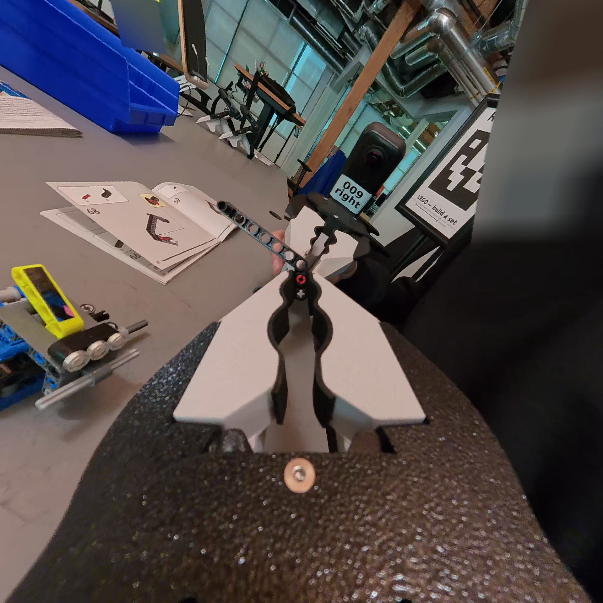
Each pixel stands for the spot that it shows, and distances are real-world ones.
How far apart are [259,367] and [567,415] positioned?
0.689ft

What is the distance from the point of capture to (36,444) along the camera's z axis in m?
0.106

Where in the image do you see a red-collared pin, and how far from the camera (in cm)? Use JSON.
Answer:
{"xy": [300, 279], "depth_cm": 13.6}

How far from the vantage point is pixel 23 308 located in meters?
0.104

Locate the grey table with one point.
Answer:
(195,156)

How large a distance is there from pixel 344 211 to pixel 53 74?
44.9 centimetres

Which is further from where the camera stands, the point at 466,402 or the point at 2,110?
the point at 2,110

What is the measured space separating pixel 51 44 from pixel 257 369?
0.537 meters

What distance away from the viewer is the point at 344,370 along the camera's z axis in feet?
0.253

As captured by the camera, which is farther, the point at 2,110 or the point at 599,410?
the point at 2,110

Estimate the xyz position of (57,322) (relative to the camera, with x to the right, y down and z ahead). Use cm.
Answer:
(-9.7, 0.8, 10.1)

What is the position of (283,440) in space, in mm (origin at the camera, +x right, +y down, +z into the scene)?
(-12, 96, 174)

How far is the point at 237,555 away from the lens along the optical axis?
0.040m

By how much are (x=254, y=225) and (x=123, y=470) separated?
110 mm

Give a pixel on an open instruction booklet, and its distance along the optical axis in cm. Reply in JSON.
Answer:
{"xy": [137, 225], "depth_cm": 23.7}

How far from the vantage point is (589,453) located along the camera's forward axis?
0.491 feet

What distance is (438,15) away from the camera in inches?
97.67

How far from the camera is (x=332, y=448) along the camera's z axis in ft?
0.631

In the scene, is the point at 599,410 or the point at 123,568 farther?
the point at 599,410

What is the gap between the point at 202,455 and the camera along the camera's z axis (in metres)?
0.055
